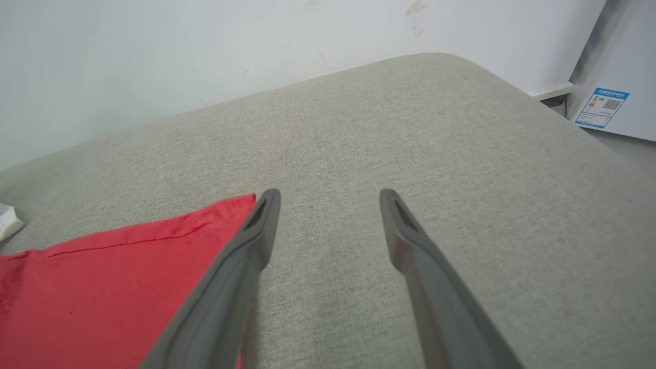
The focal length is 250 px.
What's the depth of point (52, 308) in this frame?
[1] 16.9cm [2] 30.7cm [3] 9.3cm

1

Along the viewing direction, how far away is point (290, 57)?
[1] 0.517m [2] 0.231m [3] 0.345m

1

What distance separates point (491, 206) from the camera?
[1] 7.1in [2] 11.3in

1

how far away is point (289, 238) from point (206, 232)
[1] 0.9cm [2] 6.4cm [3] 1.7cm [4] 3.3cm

2

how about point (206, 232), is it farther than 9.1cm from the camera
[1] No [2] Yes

2

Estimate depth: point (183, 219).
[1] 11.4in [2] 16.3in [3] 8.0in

3

